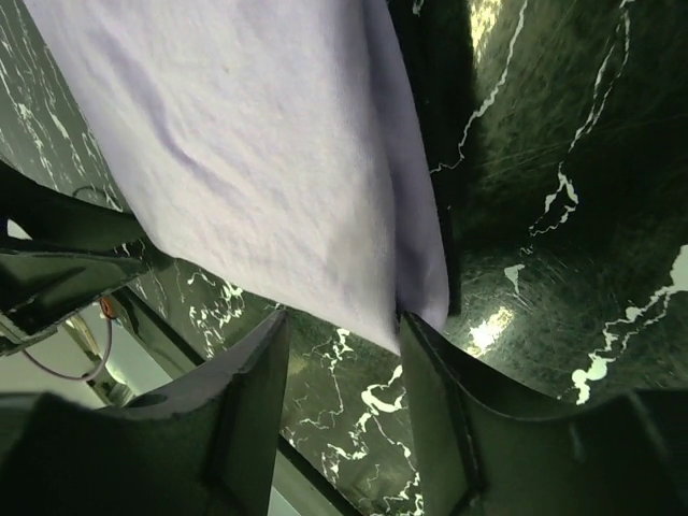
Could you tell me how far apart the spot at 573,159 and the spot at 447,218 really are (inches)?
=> 2 in.
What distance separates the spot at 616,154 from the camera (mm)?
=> 103 mm.
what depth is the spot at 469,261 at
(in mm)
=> 150 mm.
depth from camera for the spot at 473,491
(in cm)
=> 7 cm.
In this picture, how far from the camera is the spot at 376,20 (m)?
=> 0.12 m.
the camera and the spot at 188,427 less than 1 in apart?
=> Nope.
